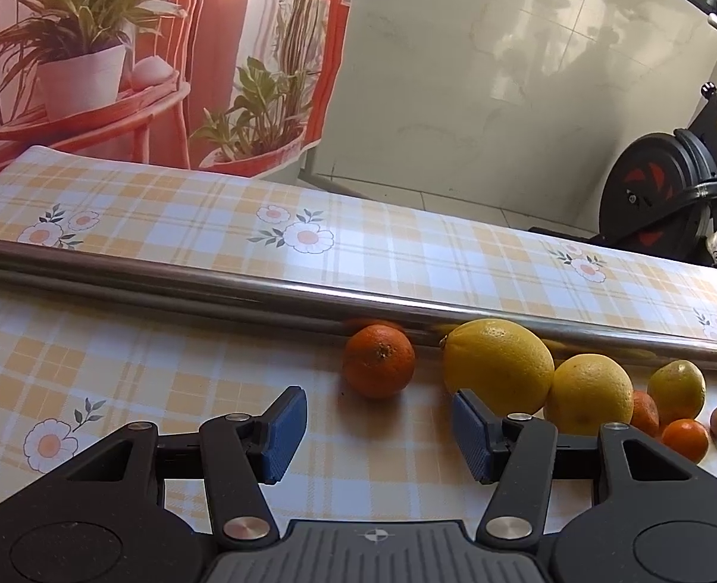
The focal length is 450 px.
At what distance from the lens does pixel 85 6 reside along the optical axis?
390 millimetres

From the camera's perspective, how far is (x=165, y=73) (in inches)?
22.86

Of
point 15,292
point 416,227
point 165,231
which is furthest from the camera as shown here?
point 416,227

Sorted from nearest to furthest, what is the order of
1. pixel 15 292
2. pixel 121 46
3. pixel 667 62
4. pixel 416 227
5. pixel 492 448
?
pixel 492 448 → pixel 15 292 → pixel 416 227 → pixel 121 46 → pixel 667 62

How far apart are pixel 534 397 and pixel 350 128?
1182mm

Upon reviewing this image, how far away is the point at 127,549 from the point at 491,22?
1348 mm

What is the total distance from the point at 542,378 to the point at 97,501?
0.678 ft

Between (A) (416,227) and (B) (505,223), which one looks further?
(B) (505,223)

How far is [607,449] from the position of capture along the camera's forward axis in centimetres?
7.8

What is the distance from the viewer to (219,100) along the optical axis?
737 millimetres

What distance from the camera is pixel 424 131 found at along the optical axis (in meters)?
1.283

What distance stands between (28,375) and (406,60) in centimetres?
121.1

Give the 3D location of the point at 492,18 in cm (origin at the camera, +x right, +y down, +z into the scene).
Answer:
(37.2, -77.5, 104.7)

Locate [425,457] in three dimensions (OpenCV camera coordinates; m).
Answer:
(0.034, 0.085, 0.216)

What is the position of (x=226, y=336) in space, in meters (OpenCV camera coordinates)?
(-0.076, 0.025, 0.247)

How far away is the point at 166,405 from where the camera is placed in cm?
20.5

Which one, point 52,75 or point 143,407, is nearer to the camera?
point 143,407

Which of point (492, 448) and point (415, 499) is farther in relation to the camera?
point (415, 499)

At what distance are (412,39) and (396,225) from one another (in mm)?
972

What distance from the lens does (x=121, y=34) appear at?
1.528ft

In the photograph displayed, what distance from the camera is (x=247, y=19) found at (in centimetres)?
67.0

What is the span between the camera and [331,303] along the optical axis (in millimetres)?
248

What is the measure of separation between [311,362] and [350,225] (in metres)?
0.146
